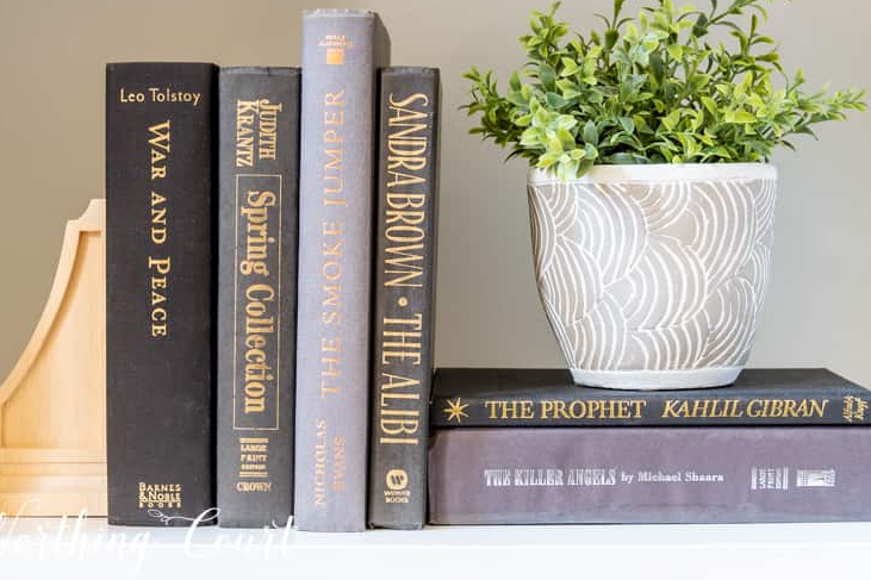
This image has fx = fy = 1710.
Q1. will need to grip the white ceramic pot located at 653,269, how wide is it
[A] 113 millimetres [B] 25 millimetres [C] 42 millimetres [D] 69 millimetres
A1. A

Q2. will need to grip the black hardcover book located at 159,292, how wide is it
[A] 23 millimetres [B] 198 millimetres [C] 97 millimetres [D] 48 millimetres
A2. D

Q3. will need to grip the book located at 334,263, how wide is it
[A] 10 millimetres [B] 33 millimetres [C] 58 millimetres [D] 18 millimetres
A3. B

